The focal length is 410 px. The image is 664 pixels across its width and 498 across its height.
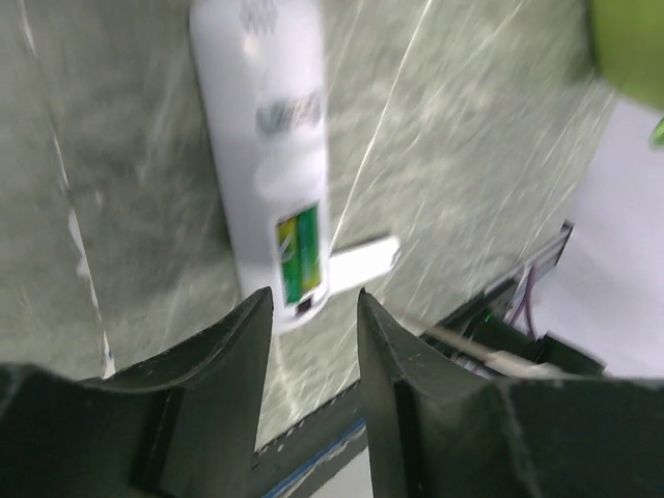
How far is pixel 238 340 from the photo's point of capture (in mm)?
95

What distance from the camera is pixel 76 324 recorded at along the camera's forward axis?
0.454ft

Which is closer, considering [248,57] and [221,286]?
[248,57]

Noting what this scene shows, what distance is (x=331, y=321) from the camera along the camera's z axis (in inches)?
10.01

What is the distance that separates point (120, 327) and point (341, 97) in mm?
129

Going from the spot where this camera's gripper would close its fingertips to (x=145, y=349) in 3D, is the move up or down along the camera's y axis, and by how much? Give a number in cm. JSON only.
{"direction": "down", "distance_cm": 2.2}

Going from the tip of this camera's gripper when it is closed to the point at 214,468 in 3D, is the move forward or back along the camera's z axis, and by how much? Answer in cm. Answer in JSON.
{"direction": "back", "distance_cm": 7.2}

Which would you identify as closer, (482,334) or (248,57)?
(248,57)

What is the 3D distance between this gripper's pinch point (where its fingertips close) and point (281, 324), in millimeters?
42

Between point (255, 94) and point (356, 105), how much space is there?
0.07 meters

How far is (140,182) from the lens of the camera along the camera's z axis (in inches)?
5.19

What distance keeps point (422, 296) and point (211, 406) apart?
282 mm

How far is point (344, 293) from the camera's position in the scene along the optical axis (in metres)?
0.25

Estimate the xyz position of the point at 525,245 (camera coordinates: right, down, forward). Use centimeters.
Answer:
(23.5, -0.8, 48.7)

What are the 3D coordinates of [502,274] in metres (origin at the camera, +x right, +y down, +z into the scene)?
(0.203, 0.027, 0.477)

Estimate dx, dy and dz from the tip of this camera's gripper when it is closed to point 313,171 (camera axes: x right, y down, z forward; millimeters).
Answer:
(0, -48, 5)

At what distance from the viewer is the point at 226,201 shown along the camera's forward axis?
0.15m

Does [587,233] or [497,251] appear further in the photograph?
[587,233]

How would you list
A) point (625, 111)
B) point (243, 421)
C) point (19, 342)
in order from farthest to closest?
1. point (625, 111)
2. point (19, 342)
3. point (243, 421)

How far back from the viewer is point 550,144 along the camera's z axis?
0.39m

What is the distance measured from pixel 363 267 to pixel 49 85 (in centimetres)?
17.6

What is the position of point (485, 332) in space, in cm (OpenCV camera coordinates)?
(16.4, 8.6, 43.1)

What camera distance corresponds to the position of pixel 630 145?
523 mm

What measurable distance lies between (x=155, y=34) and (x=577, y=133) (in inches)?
17.89

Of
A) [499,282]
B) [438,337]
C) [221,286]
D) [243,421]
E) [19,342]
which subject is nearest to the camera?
[243,421]

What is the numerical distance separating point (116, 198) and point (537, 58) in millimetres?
297

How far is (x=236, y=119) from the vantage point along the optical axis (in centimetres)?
12.6
